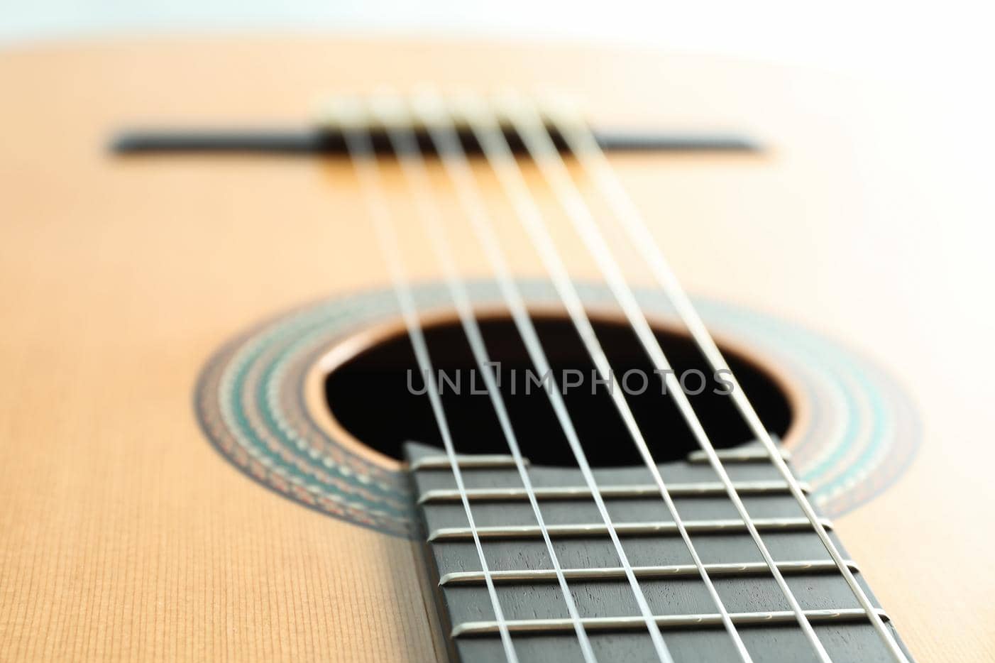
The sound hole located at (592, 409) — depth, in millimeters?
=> 350 millimeters
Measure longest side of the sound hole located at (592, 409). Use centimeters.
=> 8.8 centimeters
